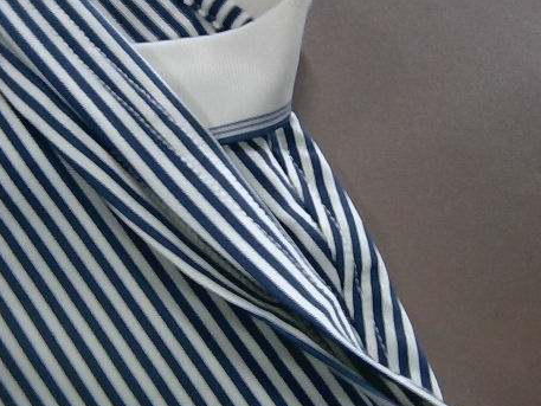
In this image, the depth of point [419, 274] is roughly 181 mm.
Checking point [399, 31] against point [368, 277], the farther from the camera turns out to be point [399, 31].
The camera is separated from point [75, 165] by 164 mm.
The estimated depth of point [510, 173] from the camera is 196 mm.
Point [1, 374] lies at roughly 151 mm from the camera.
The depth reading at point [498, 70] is 208 mm.
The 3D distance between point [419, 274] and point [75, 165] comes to 115 mm.
